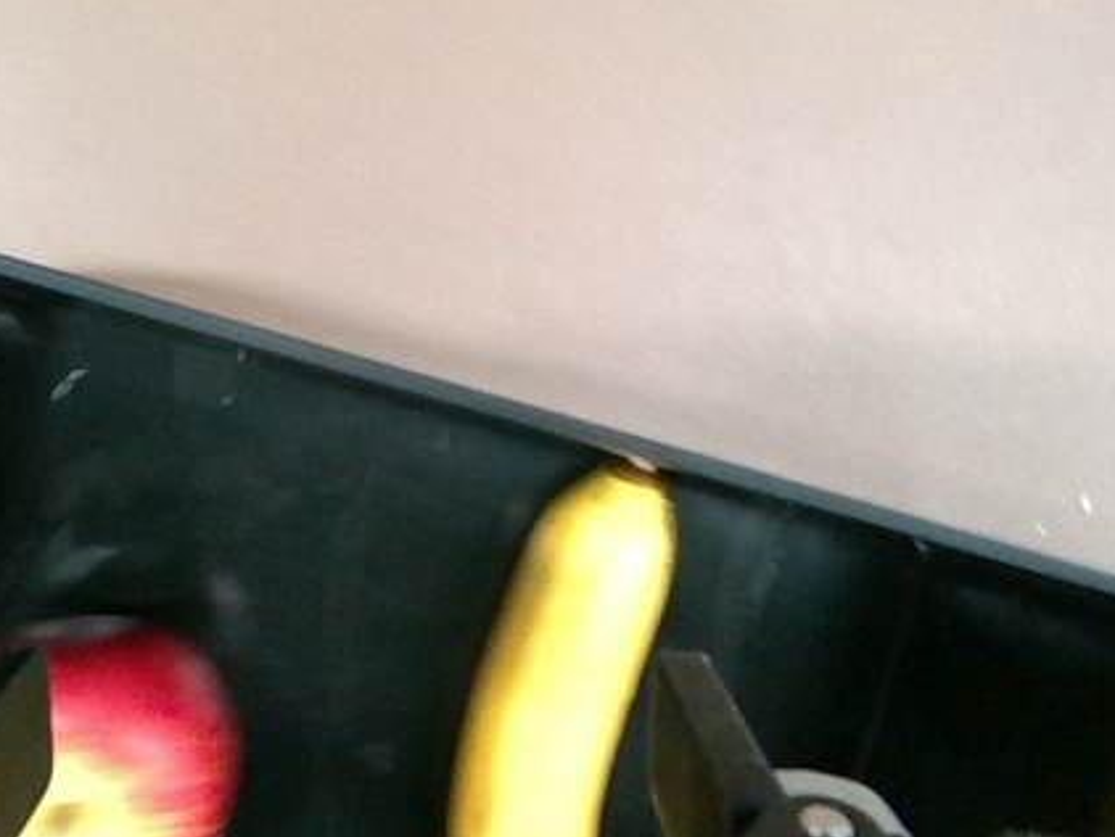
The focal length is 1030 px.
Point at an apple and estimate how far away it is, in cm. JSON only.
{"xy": [128, 822], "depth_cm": 23.9}
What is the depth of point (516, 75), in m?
0.30
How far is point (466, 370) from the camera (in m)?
0.31
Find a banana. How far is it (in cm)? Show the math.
Location: (593, 579)
Opposite edges: (473, 691), (624, 718)
Apparent size = sqrt((624 - 473)^2 + (718 - 691)^2) = 153 px
True size ≈ 4.3 cm
Depth = focal length * true size / apparent size = 1030 * 4.3 / 153 = 28.9 cm
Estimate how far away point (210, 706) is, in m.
0.26
